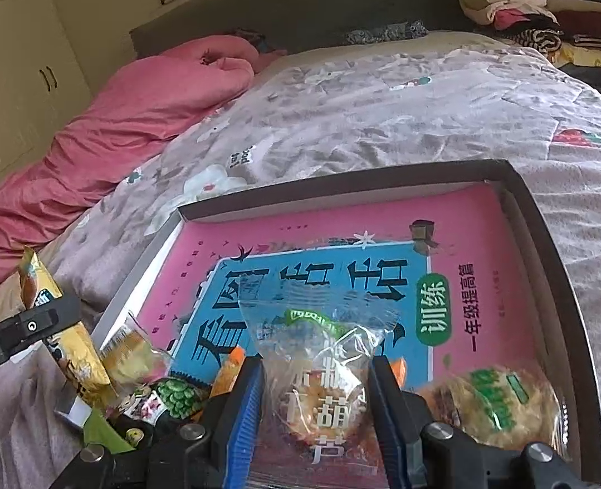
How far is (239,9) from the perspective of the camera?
1684mm

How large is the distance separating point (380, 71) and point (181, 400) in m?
0.754

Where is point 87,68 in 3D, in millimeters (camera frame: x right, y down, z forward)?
(-1759, -1493, 2145)

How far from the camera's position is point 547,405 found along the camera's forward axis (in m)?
0.088

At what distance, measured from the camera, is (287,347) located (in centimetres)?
11.5

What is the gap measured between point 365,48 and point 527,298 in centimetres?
153.0

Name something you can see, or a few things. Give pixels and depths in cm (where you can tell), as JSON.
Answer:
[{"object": "clear packet", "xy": [322, 378]}, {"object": "pink book", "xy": [483, 233], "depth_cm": 20.3}, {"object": "green-printed biscuit packet", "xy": [500, 406], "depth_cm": 9.5}]

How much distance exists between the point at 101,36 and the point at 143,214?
2.639 m

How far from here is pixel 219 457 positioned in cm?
6.6

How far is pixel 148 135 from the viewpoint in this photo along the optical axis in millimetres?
714

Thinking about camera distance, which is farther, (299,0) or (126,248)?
(299,0)

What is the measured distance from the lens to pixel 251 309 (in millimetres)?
226

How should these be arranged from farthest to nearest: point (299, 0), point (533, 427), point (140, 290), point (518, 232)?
point (299, 0)
point (140, 290)
point (518, 232)
point (533, 427)

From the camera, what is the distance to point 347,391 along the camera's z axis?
0.094m

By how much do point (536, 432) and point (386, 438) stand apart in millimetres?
62

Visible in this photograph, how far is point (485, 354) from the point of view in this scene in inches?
5.74

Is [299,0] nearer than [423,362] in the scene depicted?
No

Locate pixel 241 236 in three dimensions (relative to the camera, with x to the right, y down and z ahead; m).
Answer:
(-0.052, -0.008, 0.298)
